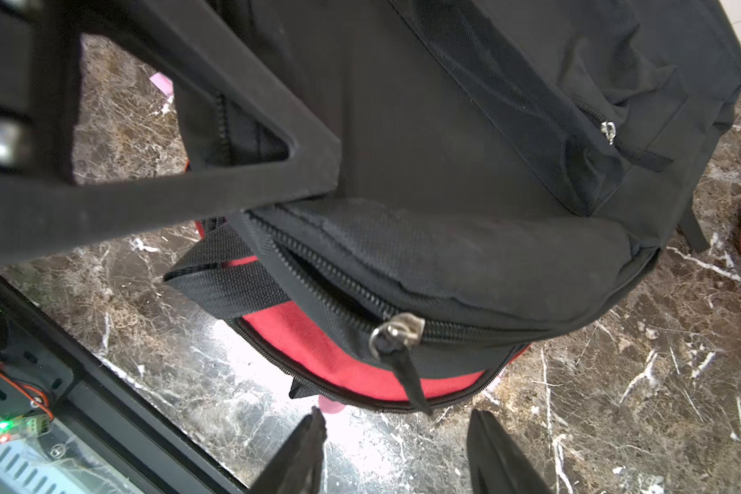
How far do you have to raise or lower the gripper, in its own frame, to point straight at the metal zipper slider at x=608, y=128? Up 7 centimeters
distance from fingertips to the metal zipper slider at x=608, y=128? Approx. 22 centimeters
